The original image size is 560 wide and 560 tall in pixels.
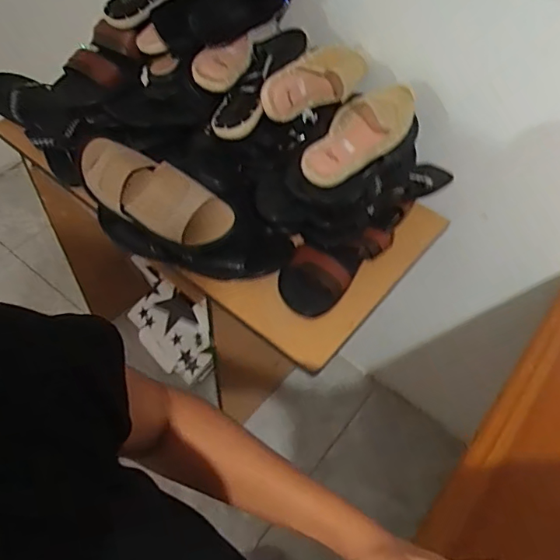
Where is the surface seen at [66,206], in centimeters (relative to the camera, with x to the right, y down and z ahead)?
(-51.2, -17.6, 125.6)

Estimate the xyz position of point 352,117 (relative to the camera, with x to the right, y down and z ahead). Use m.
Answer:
(0.105, -0.235, 0.755)

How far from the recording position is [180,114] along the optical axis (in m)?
0.86

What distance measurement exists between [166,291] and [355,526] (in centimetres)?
105.0

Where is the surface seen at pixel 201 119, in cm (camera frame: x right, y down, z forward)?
(-12.7, -26.0, 84.8)

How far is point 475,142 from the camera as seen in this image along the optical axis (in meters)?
0.87

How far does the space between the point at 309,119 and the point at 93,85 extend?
0.40 m

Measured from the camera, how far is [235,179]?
2.907ft

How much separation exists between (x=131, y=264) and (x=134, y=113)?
580 mm

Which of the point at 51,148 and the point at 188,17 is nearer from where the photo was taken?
the point at 188,17

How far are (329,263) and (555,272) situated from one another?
0.42 m

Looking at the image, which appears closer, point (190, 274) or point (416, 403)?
point (190, 274)

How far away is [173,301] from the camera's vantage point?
136.1 cm

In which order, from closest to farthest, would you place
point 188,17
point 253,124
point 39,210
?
1. point 253,124
2. point 188,17
3. point 39,210

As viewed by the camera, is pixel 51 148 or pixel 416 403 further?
pixel 416 403

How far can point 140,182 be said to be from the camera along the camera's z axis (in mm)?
832

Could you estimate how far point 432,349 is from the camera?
1452 mm

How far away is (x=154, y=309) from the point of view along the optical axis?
1.39 metres

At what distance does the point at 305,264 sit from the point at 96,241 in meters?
0.74

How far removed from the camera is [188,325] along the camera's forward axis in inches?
52.63

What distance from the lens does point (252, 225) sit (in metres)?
0.87

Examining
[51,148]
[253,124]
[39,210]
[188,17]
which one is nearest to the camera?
[253,124]

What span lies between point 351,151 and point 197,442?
478 mm
